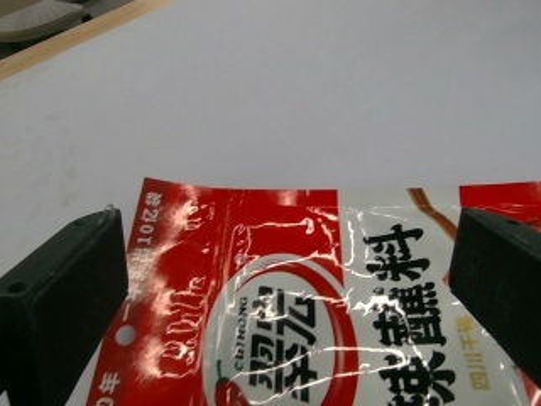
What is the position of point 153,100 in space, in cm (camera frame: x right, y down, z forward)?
(-8.9, -7.8, 27.2)

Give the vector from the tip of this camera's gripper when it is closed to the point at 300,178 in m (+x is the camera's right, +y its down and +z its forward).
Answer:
(0.014, -0.021, 0.102)

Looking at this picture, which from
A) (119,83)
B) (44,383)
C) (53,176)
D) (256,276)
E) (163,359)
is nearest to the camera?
(44,383)

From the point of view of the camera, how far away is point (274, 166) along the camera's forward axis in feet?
0.728

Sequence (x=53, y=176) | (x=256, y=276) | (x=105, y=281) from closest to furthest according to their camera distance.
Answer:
(x=105, y=281), (x=256, y=276), (x=53, y=176)

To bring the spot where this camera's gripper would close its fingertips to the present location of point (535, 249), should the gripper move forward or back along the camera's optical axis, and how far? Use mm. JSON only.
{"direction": "back", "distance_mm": 38}

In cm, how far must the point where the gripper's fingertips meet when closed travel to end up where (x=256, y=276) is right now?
6.5

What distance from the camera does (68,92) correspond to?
29.0 cm

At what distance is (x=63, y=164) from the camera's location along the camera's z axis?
0.784 feet

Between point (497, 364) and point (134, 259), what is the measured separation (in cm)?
15.3

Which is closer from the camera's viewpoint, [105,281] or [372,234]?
[105,281]

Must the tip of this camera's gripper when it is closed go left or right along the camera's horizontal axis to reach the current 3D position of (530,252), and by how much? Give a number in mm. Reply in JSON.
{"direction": "right", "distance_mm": 47}

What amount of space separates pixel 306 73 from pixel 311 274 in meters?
0.167

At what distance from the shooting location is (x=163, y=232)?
17.8cm

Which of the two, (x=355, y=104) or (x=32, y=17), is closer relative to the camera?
(x=355, y=104)

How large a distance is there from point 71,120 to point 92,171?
0.064m

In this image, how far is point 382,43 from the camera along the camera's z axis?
0.955ft

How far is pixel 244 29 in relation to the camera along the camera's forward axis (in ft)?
1.060

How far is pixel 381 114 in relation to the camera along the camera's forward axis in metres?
0.242

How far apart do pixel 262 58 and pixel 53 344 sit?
27.2 centimetres

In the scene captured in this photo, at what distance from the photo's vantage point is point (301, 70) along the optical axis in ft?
0.915

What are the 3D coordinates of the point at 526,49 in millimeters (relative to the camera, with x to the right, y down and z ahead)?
(181, -108, 269)

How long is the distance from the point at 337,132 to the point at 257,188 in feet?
0.213

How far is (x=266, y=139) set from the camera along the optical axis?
237 millimetres

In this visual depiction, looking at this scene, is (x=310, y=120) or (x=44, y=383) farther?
(x=310, y=120)

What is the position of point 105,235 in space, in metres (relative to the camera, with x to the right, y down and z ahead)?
(-0.038, 0.008, 0.081)

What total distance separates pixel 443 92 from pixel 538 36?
97 millimetres
